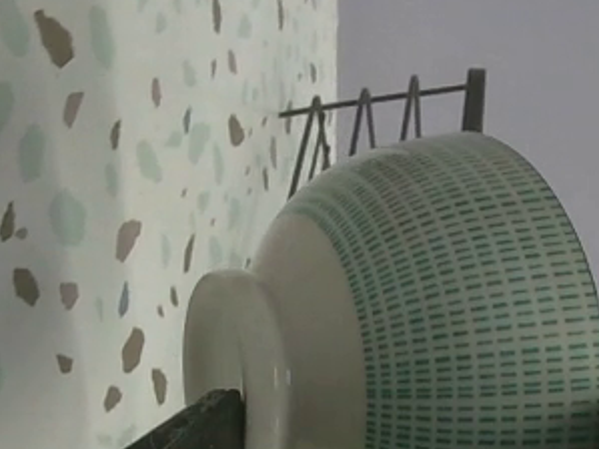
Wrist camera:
Give the depth of the surface at 79,347 relative to the camera. Measure in inches. Just the number.
Answer: 10.0
How far are the surface at 409,193 and the surface at 253,367 from each other? Measure in inches. Just the number.
Answer: 1.7
What's the depth of the surface at 353,393 in this frame? Measure in inches. Just the number.
Answer: 5.5
how far away is the surface at 253,367 from the camera in this shot
Measure in inches. Just the number.
Answer: 5.8
